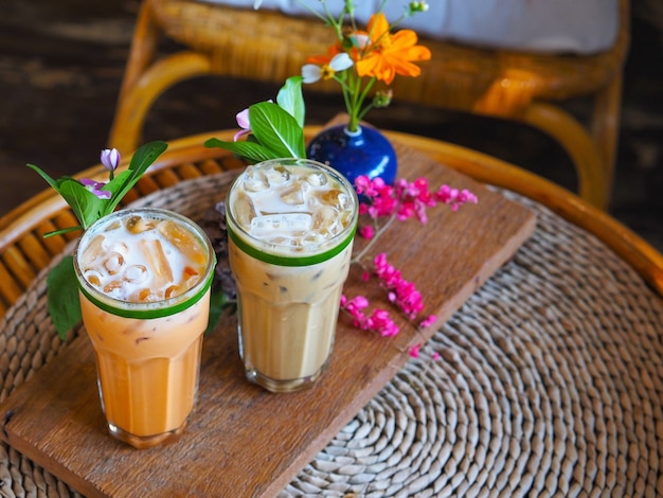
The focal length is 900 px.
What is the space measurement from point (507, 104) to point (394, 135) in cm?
37

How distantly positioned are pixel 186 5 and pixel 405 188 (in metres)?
0.68

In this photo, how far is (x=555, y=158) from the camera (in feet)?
6.61

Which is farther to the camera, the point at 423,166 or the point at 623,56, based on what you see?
the point at 623,56

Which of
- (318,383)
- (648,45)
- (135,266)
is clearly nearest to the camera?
(135,266)

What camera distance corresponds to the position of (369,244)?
3.45 ft

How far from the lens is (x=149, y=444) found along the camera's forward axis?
33.4 inches

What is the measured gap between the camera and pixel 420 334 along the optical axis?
3.18ft

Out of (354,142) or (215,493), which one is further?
(354,142)

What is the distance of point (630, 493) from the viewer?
0.91 m

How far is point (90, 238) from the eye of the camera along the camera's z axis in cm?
75

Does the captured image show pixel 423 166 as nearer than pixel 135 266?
No

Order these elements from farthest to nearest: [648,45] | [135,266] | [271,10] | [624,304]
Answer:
[648,45] → [271,10] → [624,304] → [135,266]

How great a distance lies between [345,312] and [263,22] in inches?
29.4

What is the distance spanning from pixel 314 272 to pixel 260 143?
0.14 m

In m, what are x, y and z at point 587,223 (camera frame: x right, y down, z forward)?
(0.34, -0.03, 1.18)

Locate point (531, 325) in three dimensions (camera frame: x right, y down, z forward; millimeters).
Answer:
(236, 91, 1065)

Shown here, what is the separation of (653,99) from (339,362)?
4.89ft

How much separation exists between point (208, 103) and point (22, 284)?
110cm

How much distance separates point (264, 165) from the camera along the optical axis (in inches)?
32.3

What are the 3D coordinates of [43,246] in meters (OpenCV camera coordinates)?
(-0.35, 0.00, 1.10)

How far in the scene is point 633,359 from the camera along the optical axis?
3.38ft

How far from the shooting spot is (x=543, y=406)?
0.98 m
